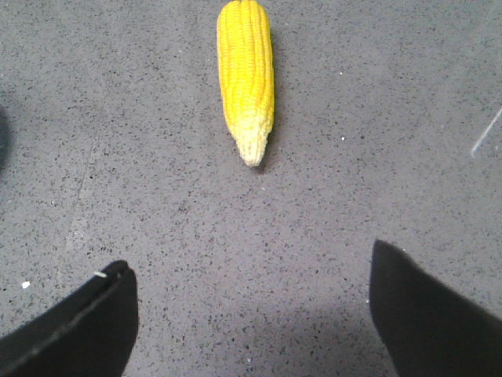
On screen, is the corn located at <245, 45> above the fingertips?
yes
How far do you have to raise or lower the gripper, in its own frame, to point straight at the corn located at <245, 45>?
up: 2.4 in
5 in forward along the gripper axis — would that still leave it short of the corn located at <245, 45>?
yes
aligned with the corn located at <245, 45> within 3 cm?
no
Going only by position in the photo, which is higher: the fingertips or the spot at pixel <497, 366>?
the fingertips
